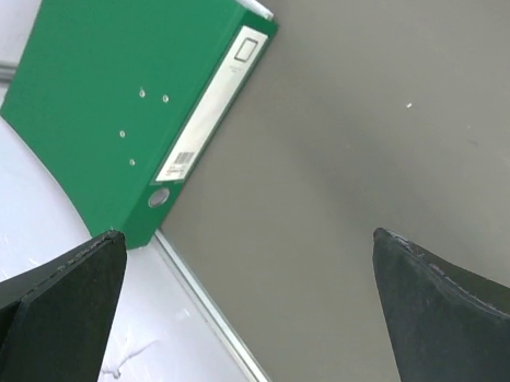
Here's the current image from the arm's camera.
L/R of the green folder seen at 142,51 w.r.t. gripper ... Left
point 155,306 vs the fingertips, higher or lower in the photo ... Lower
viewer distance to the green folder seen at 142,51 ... 0.448 metres
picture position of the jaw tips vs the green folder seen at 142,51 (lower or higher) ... Lower
